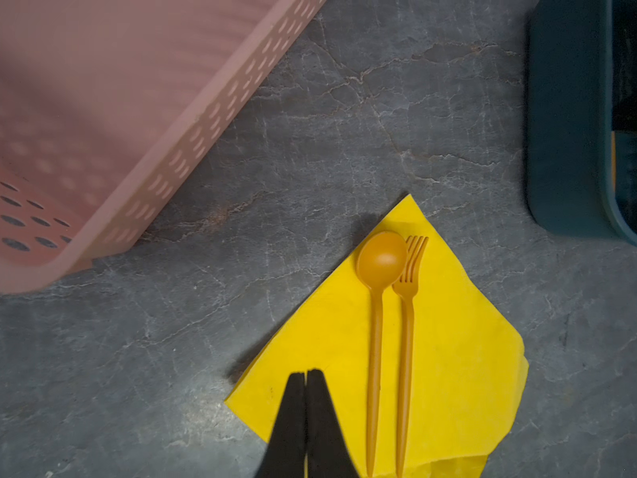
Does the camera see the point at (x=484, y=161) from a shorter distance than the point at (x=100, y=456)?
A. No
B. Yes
A. No

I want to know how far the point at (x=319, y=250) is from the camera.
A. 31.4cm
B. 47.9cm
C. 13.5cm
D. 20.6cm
D. 20.6cm

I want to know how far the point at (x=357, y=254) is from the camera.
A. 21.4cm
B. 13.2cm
A. 21.4cm

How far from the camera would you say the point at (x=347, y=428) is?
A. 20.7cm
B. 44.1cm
A. 20.7cm

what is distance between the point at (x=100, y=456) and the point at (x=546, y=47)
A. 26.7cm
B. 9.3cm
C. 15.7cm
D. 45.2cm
D. 45.2cm

